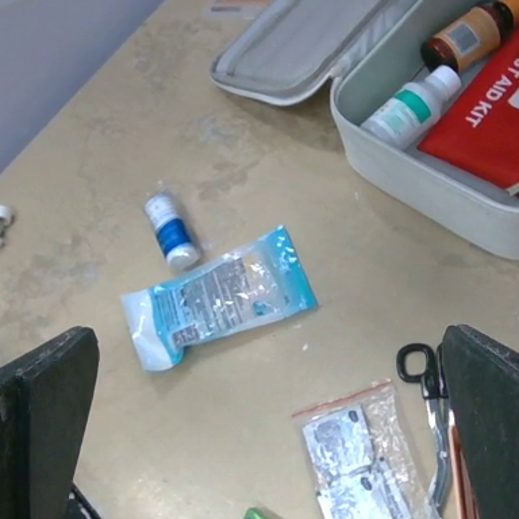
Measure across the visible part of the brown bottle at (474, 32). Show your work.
Physical size ≈ 4.3 cm
Edges: (462, 15), (489, 52)
Size in pixels = √((489 - 462)² + (52 - 15)²) = 46 px
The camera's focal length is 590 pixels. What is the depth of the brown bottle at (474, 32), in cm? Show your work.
Distance = focal length · physical size / size in pixels = 590 · 4.3 / 46 = 55.2 cm
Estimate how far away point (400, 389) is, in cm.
48.1
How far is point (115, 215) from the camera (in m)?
0.659
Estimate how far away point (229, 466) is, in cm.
50.1
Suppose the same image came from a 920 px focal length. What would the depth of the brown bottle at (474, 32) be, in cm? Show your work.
Distance = focal length · physical size / size in pixels = 920 · 4.3 / 46 = 86.0 cm
